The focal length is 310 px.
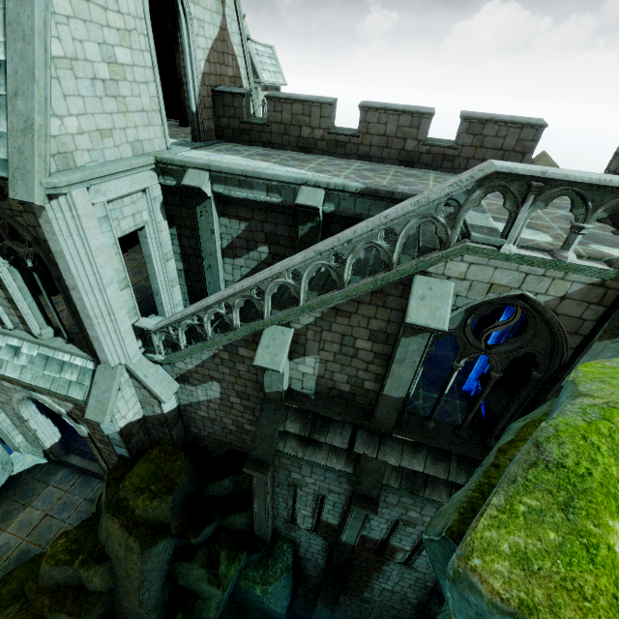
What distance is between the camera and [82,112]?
6844 millimetres

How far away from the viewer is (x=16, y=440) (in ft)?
45.1

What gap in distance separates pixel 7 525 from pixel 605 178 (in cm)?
2070

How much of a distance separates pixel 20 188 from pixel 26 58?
230cm

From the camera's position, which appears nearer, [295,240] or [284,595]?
[295,240]

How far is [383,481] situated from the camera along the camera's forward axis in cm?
837

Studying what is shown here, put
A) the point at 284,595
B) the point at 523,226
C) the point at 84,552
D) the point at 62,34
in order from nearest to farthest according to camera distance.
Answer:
1. the point at 523,226
2. the point at 62,34
3. the point at 84,552
4. the point at 284,595

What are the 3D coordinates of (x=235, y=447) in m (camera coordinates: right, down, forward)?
(-2.87, 5.35, 12.02)

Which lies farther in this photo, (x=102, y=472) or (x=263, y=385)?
(x=102, y=472)

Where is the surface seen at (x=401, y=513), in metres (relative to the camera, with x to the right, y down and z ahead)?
(2.81, 6.19, 9.41)

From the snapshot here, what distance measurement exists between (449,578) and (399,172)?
9891 millimetres

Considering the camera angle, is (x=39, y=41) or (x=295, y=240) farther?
(x=295, y=240)

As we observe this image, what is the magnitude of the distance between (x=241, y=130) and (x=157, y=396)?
9808mm

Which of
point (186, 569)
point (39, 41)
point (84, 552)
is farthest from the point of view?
point (186, 569)

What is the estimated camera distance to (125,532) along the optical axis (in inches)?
353

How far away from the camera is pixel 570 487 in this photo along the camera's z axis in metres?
2.39

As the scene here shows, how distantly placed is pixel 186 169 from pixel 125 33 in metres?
3.11

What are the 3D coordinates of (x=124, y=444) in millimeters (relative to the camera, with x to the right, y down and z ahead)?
(-6227, 4536, 10406)

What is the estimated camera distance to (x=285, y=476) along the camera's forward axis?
1009cm

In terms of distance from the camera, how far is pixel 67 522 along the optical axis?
12.4 metres

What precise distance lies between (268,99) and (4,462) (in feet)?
57.5

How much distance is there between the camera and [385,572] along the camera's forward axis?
12039mm

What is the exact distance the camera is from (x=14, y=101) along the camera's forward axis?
19.2ft
